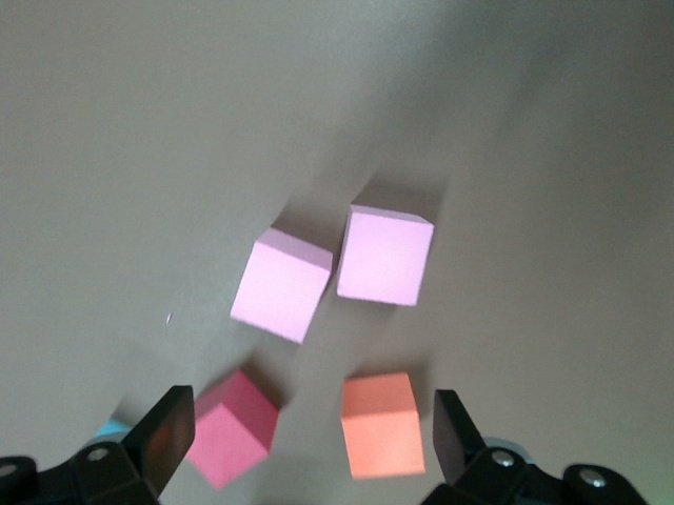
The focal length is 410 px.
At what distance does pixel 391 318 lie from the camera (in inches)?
14.72

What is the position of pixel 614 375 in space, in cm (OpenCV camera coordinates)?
(26.2, 11.3, 38.6)

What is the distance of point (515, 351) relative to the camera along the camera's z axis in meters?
0.381

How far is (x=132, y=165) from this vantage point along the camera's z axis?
34.2 centimetres

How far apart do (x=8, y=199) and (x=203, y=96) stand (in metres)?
0.194

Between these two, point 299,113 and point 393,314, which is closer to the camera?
point 299,113

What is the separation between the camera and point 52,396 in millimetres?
393

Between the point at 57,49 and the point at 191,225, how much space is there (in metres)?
0.169

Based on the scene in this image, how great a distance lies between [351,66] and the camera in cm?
32.3

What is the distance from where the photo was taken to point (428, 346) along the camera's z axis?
38.1cm

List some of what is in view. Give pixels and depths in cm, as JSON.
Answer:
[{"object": "red block", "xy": [234, 426], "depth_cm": 33.3}]

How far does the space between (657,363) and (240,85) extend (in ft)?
1.485

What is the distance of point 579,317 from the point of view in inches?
14.66

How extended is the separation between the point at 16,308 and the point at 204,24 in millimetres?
304

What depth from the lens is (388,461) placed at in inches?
13.43

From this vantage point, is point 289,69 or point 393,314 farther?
point 393,314

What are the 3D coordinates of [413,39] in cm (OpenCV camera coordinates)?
(5.7, -17.1, 31.8)

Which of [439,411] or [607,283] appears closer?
[439,411]
